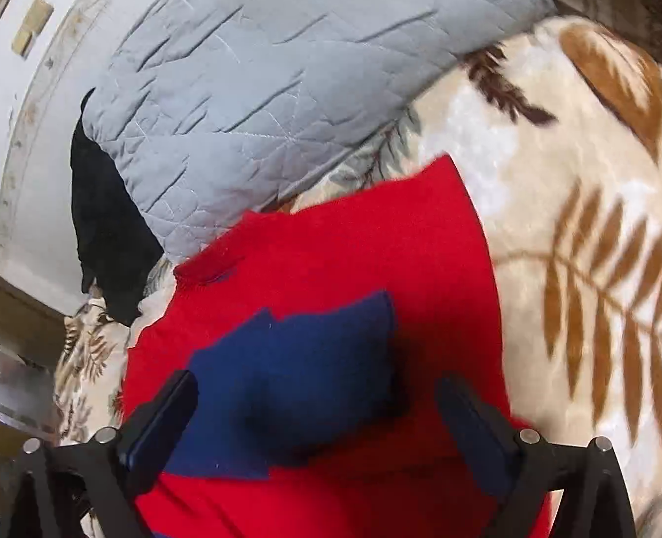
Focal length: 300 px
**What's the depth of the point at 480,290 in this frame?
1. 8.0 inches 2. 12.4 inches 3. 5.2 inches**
3

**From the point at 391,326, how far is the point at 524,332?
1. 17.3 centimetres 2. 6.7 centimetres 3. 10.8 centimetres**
2

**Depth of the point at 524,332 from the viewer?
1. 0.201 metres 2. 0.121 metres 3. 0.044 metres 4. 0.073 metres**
2

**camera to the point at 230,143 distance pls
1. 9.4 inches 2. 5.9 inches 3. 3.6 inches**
1

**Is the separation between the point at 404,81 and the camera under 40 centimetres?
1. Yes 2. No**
1

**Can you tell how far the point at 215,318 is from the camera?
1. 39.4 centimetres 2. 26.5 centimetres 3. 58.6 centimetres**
2

